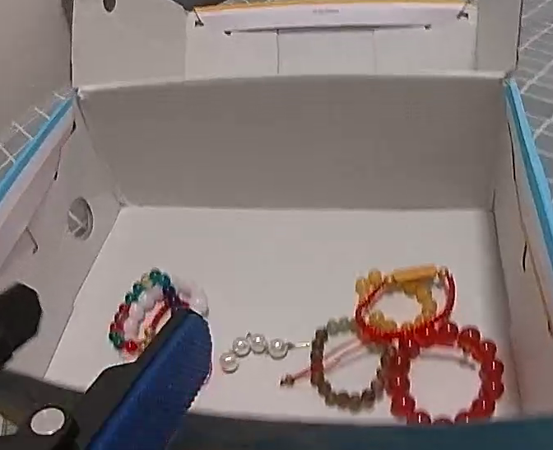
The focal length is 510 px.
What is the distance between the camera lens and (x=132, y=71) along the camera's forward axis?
0.469 metres

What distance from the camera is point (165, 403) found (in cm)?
9.7

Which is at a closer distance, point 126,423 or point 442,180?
point 126,423

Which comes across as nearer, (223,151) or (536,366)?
(536,366)

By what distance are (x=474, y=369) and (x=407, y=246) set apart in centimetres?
11.2

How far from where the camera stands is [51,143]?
35.4 centimetres

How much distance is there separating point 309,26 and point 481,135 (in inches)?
11.50

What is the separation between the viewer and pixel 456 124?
328mm

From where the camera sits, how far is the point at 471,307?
1.034ft

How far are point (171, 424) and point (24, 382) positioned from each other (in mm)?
157

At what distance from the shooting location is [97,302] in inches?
15.04

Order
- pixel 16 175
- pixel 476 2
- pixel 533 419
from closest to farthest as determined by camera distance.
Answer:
pixel 533 419 → pixel 16 175 → pixel 476 2

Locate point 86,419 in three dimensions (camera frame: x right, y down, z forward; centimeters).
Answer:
(-3.5, 3.4, 8.0)

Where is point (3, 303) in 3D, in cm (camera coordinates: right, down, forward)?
(-9.0, 2.6, 14.5)

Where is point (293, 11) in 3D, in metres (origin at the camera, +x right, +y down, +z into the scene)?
(0.011, -0.242, 0.547)

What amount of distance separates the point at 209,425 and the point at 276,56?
0.456 metres

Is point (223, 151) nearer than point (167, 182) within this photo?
Yes

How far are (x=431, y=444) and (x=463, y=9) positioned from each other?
48.2cm

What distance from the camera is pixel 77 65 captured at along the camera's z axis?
384 millimetres

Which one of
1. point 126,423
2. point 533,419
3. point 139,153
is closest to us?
point 126,423

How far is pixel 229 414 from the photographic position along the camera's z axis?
182mm

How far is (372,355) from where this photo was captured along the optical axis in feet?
1.002

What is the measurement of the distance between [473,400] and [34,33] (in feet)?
3.474
